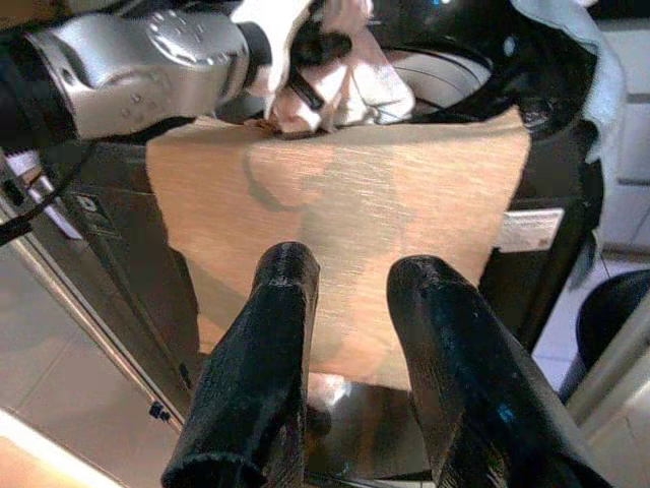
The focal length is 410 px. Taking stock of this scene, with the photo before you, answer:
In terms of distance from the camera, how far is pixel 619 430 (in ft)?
1.24

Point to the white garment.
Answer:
(360, 85)

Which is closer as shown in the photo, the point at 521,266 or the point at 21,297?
the point at 521,266

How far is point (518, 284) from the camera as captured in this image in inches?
14.90

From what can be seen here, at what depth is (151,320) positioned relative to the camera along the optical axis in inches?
22.64

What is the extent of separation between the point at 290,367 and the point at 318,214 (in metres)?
0.31

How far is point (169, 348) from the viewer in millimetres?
617

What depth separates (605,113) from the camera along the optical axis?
283mm

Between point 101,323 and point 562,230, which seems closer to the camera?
point 562,230

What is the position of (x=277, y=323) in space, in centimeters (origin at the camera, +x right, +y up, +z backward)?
(-0.7, -1.4, -6.6)

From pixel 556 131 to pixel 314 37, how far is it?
0.635 ft

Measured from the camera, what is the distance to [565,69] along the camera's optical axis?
1.081 ft

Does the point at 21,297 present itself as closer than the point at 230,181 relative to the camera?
No

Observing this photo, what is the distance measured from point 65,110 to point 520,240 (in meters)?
0.34

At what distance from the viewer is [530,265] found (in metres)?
0.36

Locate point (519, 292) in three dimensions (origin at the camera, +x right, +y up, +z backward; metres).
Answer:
(0.185, -0.051, -0.385)

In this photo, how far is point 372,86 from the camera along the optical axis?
366 millimetres

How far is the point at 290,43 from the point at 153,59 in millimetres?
106
